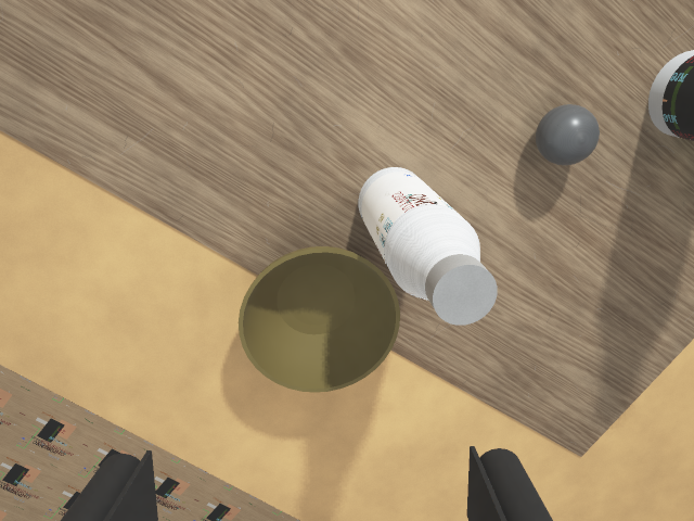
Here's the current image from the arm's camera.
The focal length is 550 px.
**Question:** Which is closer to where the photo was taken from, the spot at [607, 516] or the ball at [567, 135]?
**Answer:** ball at [567, 135]

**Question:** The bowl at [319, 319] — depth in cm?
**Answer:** 41.2

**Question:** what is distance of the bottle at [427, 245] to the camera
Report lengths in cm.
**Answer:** 26.6

